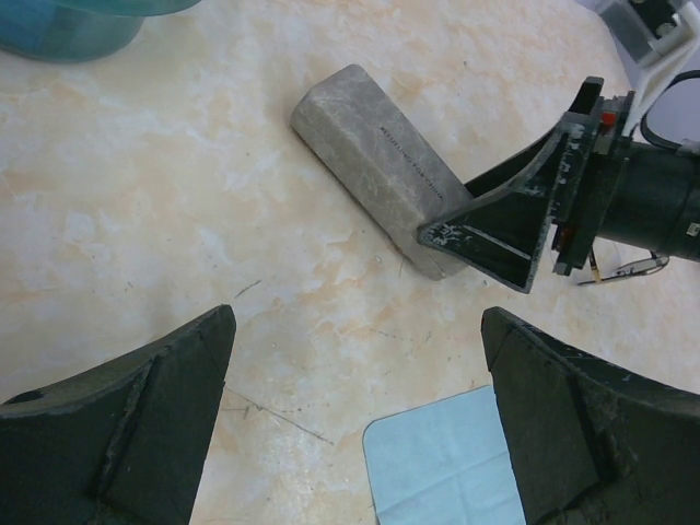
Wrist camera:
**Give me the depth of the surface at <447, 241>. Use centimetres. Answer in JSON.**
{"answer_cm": 27.7}

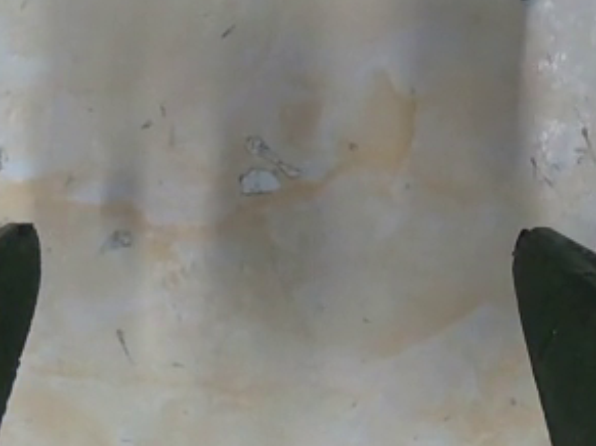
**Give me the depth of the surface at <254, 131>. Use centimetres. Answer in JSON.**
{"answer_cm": 16.1}

